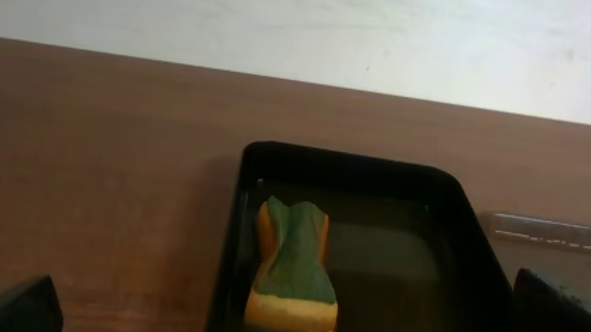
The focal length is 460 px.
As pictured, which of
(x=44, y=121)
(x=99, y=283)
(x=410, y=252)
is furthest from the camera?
(x=44, y=121)

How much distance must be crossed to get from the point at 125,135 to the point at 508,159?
0.433m

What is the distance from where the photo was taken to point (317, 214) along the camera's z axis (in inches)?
13.67

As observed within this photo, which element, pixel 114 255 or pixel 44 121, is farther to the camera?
pixel 44 121

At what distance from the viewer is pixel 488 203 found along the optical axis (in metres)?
0.457

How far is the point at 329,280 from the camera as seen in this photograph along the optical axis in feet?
1.080

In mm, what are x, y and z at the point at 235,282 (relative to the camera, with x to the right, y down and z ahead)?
(-40, 78, 314)

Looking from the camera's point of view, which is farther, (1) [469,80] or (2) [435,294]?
(1) [469,80]

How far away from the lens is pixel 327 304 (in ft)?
0.957

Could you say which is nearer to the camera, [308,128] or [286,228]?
[286,228]

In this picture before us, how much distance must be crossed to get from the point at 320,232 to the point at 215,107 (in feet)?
0.813

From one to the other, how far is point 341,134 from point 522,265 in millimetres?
231

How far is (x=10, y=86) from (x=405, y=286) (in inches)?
17.70

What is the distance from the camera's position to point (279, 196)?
1.298 feet

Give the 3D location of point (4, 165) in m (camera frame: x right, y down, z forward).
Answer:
(-0.241, -0.001, 0.374)

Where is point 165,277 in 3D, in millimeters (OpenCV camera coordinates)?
(-87, 74, 308)

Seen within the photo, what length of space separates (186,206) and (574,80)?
1.922 feet

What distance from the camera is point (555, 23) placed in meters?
0.603

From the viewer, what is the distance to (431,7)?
586mm

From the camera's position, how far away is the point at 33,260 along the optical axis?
30.0 cm

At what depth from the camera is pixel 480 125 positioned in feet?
2.030

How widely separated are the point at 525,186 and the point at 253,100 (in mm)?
324

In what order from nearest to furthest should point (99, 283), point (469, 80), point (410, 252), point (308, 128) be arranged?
point (99, 283) → point (410, 252) → point (308, 128) → point (469, 80)
